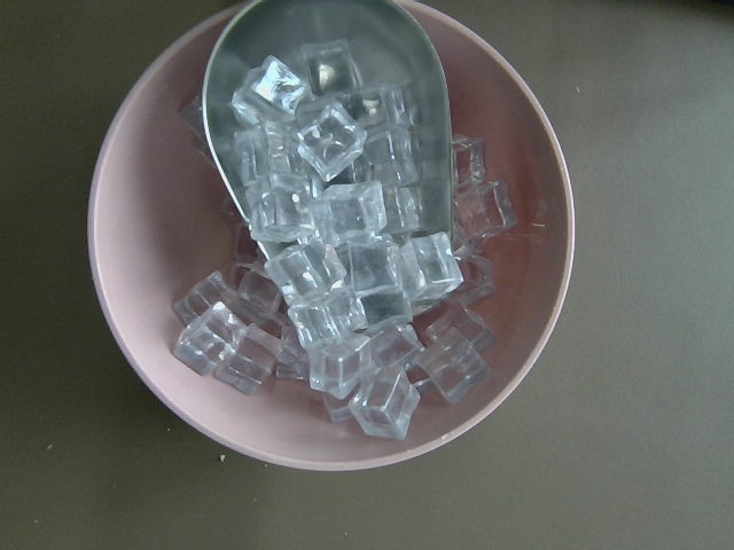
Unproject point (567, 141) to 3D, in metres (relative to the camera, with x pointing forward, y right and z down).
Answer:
(0.324, 0.122, -0.081)

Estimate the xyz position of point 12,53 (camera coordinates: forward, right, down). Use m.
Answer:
(0.311, -0.210, -0.130)

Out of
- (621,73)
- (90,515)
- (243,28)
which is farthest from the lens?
(621,73)

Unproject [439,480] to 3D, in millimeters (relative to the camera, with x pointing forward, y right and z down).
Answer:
(314, 43, 123)

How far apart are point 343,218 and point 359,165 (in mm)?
25

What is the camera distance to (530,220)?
0.26m

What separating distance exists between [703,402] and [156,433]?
12.94 inches

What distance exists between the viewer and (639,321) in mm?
322

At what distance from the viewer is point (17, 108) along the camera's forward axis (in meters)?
0.31

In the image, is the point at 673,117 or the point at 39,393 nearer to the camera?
the point at 39,393

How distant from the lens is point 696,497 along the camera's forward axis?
1.049ft

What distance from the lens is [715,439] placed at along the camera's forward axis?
12.65 inches

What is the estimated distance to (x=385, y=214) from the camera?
233 millimetres

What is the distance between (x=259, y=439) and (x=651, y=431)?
236mm

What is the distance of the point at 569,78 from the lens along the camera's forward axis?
1.065 ft

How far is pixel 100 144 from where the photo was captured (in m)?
0.31

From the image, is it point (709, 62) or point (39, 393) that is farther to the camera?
point (709, 62)

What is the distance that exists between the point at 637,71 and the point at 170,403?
1.071ft

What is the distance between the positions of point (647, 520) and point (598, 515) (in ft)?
0.10

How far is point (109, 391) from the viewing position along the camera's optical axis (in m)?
0.31

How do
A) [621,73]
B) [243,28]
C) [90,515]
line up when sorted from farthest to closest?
[621,73], [90,515], [243,28]

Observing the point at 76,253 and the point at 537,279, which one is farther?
the point at 76,253

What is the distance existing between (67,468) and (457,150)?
0.28m
